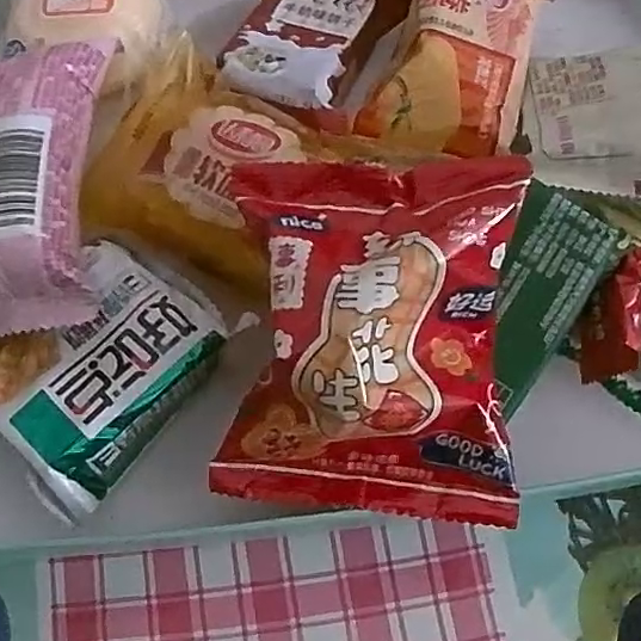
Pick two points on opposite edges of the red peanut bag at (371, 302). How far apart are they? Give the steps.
Physical span: about 8.1 cm
Endpoints: (363, 509), (378, 164)
Span in the image = sqrt((378 - 363)^2 + (509 - 164)^2) = 345 px
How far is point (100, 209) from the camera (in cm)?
20.6
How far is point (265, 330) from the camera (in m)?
0.21
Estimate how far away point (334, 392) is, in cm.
15.2
